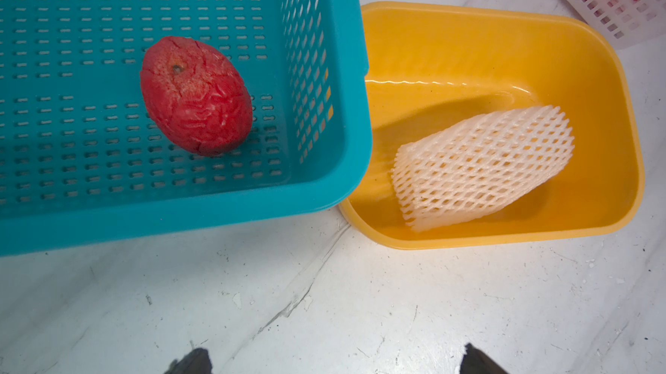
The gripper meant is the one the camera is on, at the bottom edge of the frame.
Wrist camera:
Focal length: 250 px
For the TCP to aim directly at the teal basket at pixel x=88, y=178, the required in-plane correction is 19.4 cm left and 2.6 cm up.
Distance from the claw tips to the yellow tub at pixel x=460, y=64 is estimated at 25.3 cm.
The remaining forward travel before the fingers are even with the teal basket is 12.7 cm.
